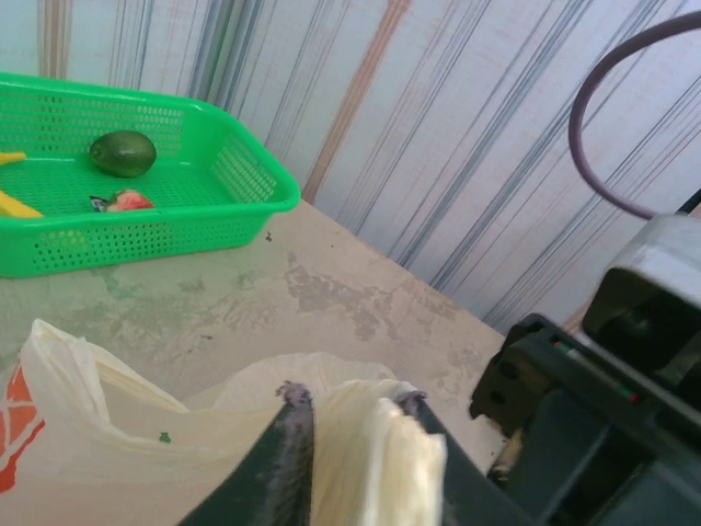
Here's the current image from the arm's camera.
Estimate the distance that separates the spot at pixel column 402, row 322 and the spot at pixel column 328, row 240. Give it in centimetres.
It's about 18.3 centimetres.
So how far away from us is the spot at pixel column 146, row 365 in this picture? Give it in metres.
Somewhere near 0.395 metres.
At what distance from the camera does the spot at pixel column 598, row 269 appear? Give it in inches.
Approximately 26.6 inches.
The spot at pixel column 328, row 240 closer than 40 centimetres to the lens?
no
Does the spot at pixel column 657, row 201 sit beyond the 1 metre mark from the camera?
no
